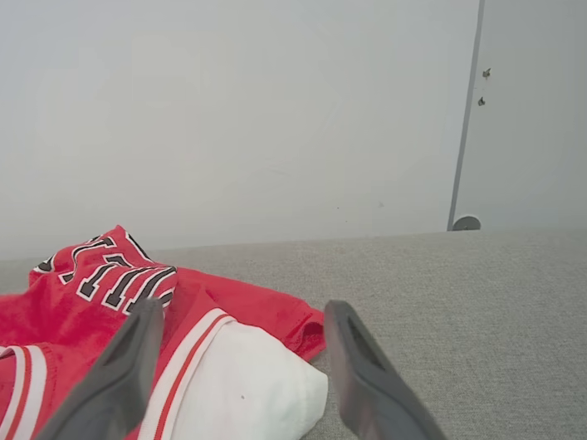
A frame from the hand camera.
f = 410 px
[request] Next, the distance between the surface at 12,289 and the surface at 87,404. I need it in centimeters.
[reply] ~39.6 cm
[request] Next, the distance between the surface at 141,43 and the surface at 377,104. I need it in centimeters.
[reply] ~32.4 cm
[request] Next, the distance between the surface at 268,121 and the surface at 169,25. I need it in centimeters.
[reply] ~17.8 cm
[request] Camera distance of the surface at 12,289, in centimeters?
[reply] ~37.8 cm
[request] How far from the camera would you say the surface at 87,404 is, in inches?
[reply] ~2.7 in
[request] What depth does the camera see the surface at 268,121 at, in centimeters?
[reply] ~58.3 cm
